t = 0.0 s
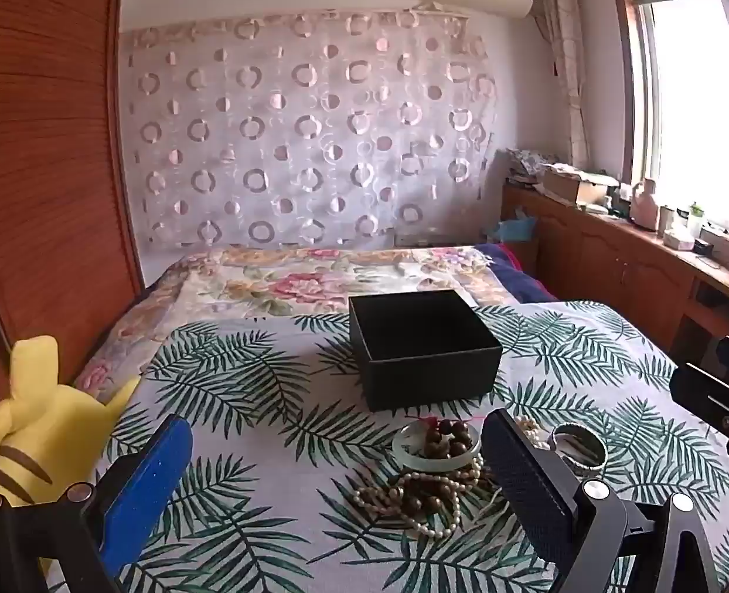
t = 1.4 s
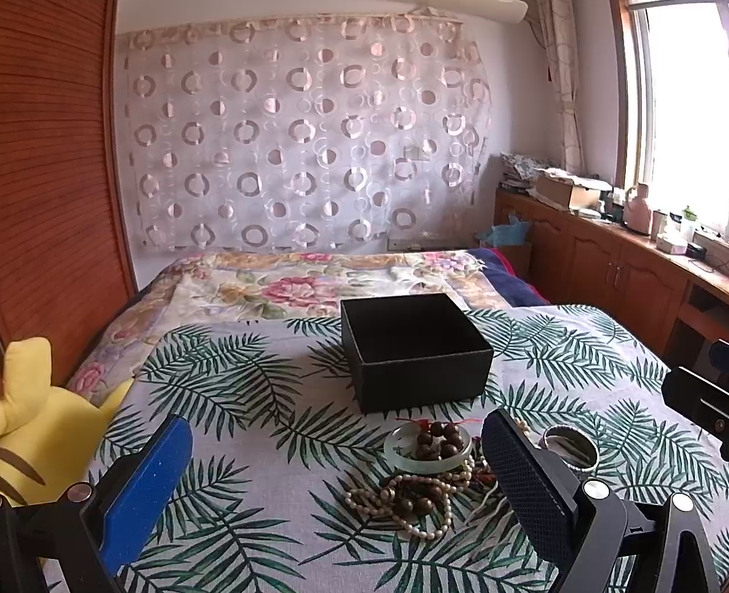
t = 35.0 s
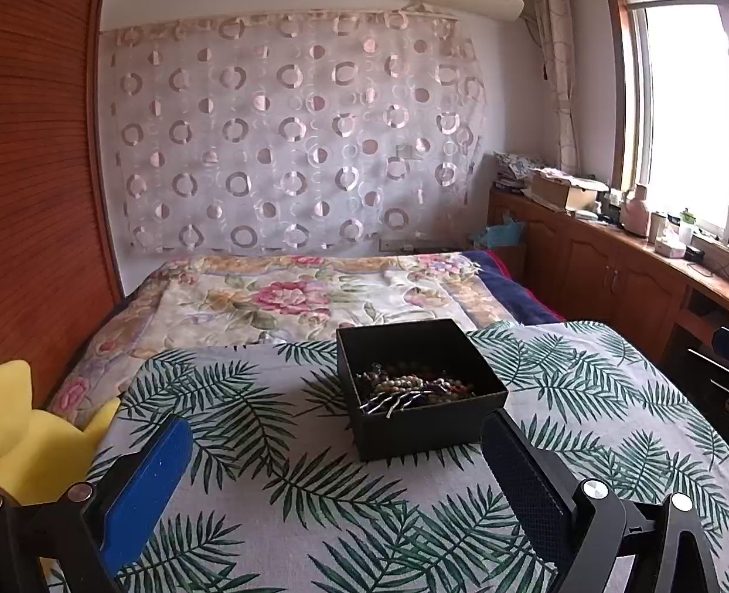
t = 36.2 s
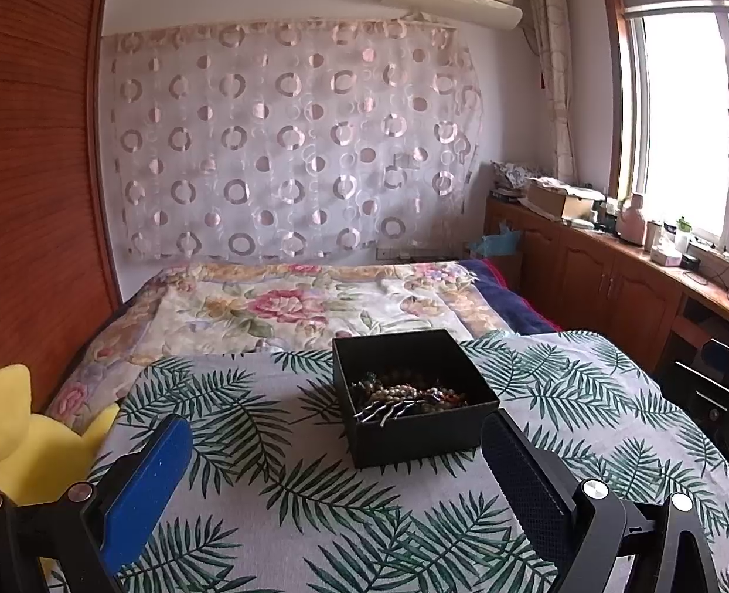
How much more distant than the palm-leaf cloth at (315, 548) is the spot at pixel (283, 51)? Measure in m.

1.47

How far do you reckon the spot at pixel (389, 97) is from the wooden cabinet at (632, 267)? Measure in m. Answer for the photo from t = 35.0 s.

1.56

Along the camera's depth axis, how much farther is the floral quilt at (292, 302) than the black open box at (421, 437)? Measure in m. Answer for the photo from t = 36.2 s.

0.95

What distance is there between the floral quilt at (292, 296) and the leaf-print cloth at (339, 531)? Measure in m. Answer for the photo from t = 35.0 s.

1.03

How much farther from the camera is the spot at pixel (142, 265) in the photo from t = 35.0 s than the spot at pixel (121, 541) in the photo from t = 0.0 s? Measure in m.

1.92

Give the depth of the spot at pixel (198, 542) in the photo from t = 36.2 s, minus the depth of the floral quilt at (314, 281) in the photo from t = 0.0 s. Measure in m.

-1.12

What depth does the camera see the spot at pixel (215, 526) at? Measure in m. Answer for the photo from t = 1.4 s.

0.20

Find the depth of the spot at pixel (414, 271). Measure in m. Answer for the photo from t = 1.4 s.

1.45

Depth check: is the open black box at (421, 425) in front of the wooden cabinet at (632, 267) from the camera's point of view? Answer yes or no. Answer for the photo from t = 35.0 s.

yes

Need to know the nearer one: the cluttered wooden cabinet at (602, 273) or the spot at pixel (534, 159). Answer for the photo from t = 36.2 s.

cluttered wooden cabinet at (602, 273)

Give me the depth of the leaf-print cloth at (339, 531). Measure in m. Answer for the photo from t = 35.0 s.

0.22

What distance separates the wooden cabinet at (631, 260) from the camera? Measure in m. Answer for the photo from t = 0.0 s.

1.25

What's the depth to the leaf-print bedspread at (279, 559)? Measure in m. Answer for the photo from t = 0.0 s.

0.18

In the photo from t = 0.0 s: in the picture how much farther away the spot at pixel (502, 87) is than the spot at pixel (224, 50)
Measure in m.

0.32

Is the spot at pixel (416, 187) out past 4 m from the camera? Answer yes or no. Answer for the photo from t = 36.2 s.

no

